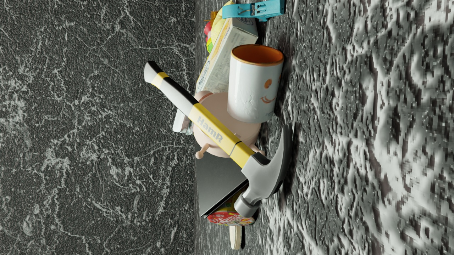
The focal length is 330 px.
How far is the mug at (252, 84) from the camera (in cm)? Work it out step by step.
Endpoints: (255, 44), (255, 123)
Actual span: about 12.9 cm
Span in pixels = 123 - 44 = 79 px
Depth = focal length * actual span / span in pixels = 330 * 12.9 / 79 = 53.9 cm
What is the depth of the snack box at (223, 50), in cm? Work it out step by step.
Endpoints: (247, 18), (211, 91)
Actual span: about 17.7 cm
Span in pixels = sqrt((247 - 211)^2 + (91 - 18)^2) = 81 px
Depth = focal length * actual span / span in pixels = 330 * 17.7 / 81 = 72.1 cm
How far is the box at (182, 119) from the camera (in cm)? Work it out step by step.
Endpoints: (178, 108), (178, 132)
Actual span: about 6.3 cm
Span in pixels = 132 - 108 = 24 px
Depth = focal length * actual span / span in pixels = 330 * 6.3 / 24 = 86.6 cm
